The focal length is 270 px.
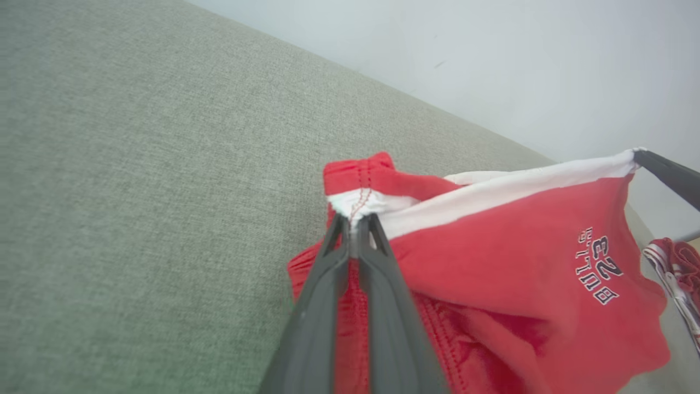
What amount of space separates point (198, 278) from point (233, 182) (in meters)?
0.05

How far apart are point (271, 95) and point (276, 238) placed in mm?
117

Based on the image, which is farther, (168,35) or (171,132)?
(168,35)

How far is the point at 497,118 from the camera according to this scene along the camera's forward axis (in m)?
0.53

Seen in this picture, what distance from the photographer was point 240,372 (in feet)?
0.34

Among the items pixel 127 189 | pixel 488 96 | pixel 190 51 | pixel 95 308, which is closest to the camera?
pixel 95 308

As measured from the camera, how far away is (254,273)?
0.409ft

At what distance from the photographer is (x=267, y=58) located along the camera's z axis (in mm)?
224

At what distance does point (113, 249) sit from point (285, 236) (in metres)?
0.07

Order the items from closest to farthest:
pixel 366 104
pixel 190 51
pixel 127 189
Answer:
pixel 127 189, pixel 190 51, pixel 366 104

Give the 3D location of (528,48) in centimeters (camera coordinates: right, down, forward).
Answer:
(28.8, -26.3, 42.2)

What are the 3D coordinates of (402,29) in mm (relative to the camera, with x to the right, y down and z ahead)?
(77, -276, 403)

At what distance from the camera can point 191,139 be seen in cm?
14.6

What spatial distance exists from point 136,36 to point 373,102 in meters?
0.19

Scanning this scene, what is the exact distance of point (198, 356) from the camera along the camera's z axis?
0.331 feet

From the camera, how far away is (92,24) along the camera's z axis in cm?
16.2

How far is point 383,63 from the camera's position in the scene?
44.3 cm

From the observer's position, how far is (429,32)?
40.7cm

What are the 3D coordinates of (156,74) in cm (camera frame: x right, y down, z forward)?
(-12.2, -8.5, 16.1)

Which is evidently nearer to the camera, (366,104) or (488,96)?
(366,104)

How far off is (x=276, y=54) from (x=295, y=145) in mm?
118

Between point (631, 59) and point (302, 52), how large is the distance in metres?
0.57

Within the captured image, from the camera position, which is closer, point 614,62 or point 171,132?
point 171,132
